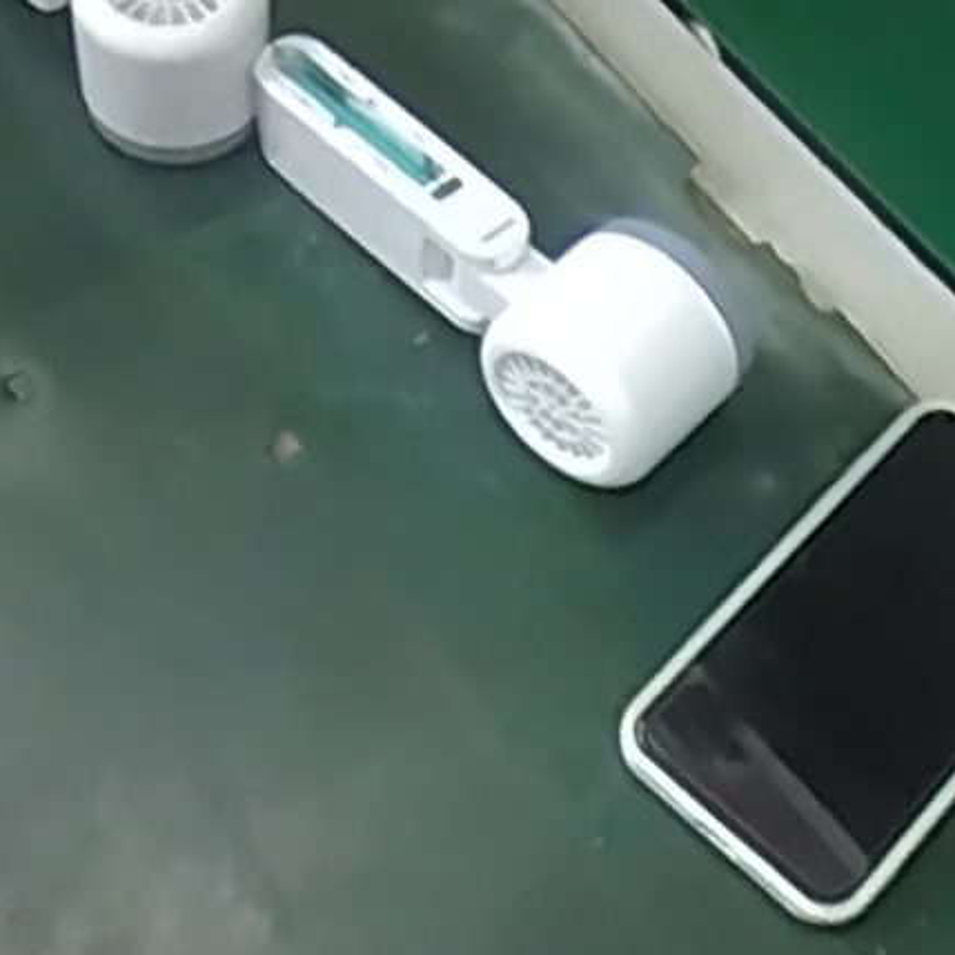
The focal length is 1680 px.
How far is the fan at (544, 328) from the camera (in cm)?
47.6
